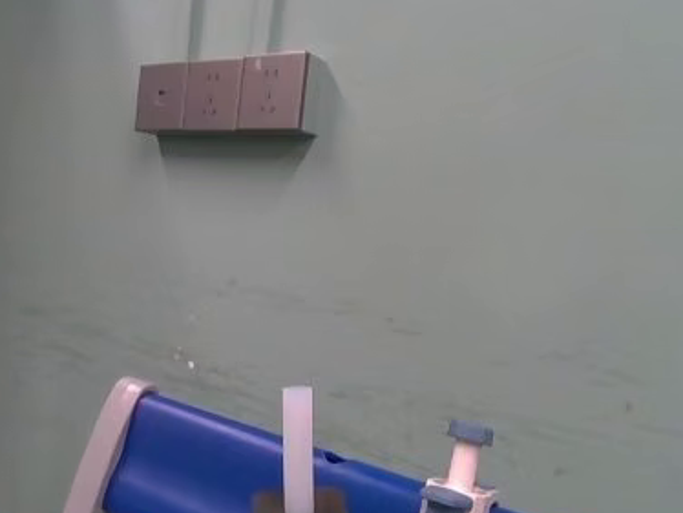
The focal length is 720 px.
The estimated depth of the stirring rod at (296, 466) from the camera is 0.162m.
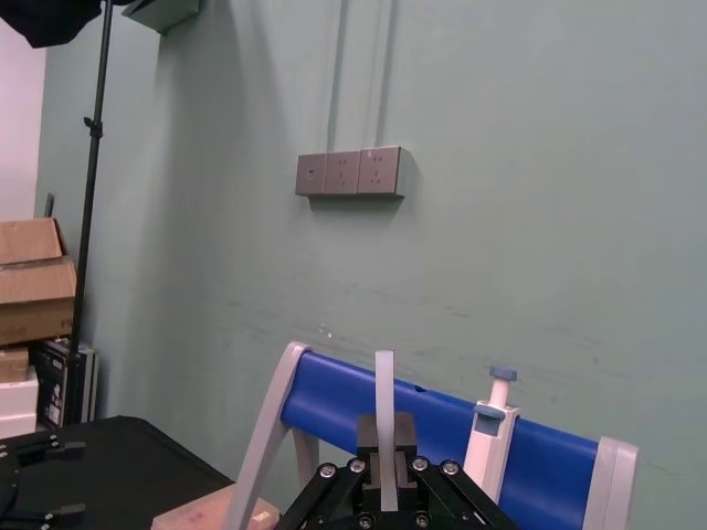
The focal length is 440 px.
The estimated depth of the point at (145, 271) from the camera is 1.435m.
